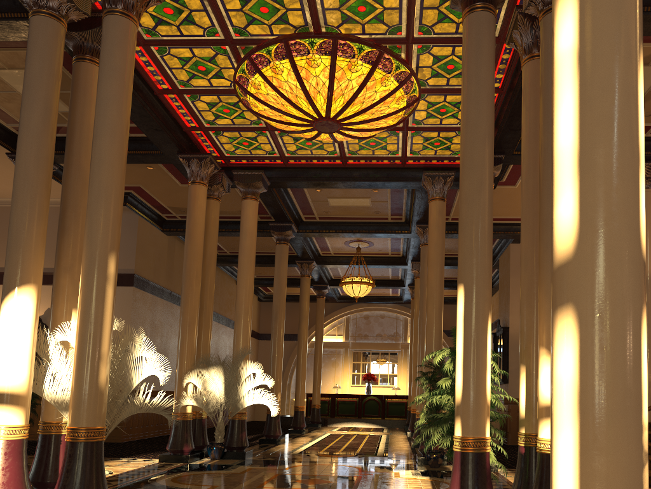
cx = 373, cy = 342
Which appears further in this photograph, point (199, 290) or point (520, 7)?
point (199, 290)

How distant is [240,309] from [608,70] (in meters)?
9.88

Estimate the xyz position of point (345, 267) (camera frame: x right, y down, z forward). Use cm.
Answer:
(-89, -272, 1995)

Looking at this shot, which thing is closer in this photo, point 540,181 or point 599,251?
point 599,251

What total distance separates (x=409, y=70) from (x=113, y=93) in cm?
421

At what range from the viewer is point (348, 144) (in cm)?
1083

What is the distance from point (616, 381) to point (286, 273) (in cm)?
1352

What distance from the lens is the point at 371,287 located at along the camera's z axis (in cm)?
1771

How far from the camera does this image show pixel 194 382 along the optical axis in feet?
34.0

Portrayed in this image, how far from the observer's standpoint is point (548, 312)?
549 cm

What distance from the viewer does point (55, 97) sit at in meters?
6.08

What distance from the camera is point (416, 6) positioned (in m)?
6.96

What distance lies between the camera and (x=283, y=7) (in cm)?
703

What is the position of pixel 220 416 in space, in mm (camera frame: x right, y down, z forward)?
(-2901, 1443, 10855)

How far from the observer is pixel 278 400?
47.9 ft

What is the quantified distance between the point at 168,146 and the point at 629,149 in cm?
1005

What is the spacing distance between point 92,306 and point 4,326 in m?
0.94

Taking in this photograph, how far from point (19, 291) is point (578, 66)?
572cm

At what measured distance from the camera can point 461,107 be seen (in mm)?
5840

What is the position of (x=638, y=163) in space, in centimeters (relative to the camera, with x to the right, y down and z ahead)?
(102, -69, 211)

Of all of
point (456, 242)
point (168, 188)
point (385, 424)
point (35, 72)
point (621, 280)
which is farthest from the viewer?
point (385, 424)

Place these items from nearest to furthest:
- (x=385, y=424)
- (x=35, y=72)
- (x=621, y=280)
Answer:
(x=621, y=280) → (x=35, y=72) → (x=385, y=424)

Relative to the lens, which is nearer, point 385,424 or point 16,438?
point 16,438
